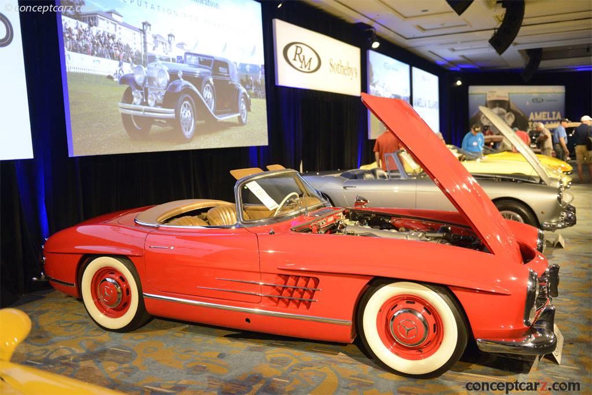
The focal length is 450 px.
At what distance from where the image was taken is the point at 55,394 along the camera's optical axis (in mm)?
1194

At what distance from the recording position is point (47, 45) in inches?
176

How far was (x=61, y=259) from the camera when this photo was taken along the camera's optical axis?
3410 mm

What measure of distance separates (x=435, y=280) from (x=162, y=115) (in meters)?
4.24

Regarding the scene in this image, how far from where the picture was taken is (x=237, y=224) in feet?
9.83

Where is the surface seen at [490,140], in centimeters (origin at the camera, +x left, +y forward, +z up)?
(-612, 1420, 178)

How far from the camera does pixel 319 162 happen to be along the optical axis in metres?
9.74

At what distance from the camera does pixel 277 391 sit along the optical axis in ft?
7.95

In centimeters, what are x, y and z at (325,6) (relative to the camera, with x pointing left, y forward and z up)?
(-58, 883, 374)

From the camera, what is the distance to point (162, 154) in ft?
20.1

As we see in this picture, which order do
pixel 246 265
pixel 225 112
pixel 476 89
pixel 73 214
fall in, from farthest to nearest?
1. pixel 476 89
2. pixel 225 112
3. pixel 73 214
4. pixel 246 265

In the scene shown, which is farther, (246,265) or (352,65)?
(352,65)

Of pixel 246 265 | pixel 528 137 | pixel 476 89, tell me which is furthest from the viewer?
pixel 476 89

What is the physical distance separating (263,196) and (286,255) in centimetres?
66

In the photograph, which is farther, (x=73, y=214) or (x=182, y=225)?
(x=73, y=214)

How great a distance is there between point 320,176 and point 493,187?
7.22ft

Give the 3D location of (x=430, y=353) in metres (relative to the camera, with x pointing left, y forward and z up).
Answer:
(-0.74, 2.49, -0.86)

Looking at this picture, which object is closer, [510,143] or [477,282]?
[477,282]

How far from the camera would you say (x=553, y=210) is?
17.0ft

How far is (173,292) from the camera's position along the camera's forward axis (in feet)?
9.83

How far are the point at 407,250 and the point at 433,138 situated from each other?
990 millimetres

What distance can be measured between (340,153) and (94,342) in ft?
26.8

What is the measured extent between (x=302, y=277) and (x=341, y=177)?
360 cm
